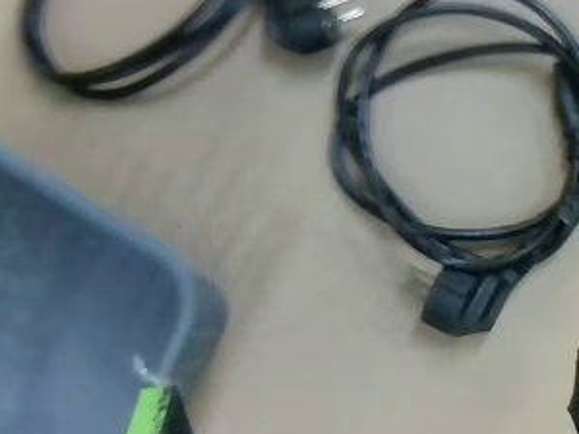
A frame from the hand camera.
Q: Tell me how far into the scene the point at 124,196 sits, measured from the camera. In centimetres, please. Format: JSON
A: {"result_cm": 40.1}
